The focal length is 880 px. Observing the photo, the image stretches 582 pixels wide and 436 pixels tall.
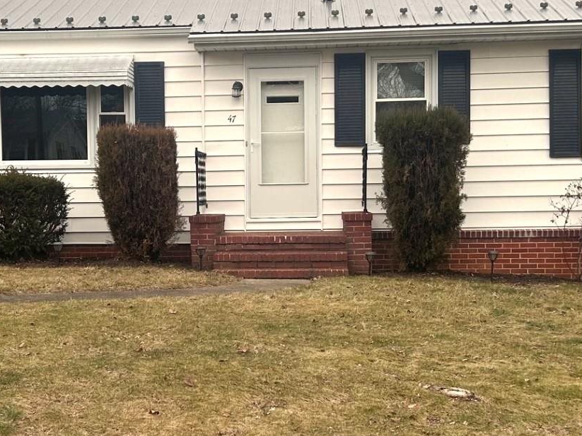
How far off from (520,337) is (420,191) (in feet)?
11.8

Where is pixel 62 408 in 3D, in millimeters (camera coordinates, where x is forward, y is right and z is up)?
(5015, -1324, -1101)

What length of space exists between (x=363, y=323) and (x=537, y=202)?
4969 mm

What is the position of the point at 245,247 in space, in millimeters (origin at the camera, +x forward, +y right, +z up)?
(10979, -583, -370)

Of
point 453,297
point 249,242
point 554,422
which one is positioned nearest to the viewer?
point 554,422

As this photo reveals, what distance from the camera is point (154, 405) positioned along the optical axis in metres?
5.12

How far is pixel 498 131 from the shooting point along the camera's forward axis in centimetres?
1179

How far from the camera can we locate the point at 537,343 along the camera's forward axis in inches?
280

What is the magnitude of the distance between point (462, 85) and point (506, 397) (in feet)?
23.0

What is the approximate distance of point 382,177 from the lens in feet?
36.6

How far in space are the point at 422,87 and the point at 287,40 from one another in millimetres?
1934

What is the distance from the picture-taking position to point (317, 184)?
12.0m

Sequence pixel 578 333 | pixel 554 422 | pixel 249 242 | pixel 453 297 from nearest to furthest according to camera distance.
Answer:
pixel 554 422
pixel 578 333
pixel 453 297
pixel 249 242

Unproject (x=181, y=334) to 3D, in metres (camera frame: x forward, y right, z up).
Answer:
(7.05, -0.89, -0.94)

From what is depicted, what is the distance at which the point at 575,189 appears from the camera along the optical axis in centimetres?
1169

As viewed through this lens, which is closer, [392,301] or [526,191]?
[392,301]

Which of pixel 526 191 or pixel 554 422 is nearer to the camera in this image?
pixel 554 422

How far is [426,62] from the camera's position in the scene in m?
11.9

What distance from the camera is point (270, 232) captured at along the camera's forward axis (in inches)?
459

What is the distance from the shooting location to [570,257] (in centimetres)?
1165

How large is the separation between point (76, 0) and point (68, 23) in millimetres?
1369

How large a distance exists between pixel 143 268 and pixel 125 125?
6.30 ft
